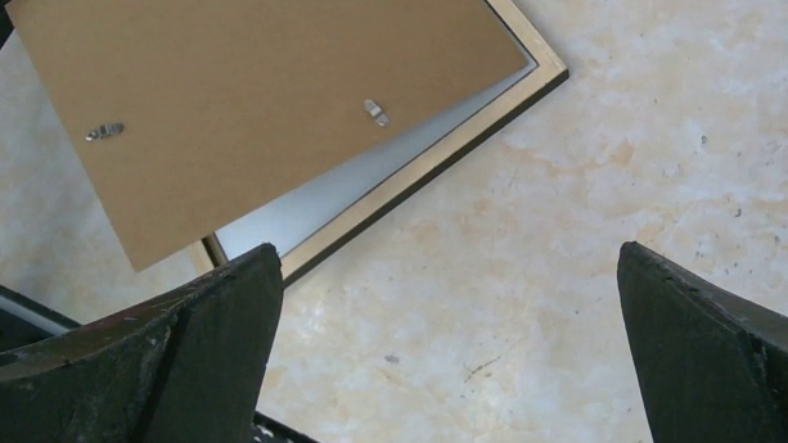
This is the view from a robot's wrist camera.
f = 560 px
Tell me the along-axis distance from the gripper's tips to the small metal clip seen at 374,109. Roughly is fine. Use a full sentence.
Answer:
The forward distance from the fingertips along the gripper's pointing direction to the small metal clip seen at 374,109 is 20 centimetres.
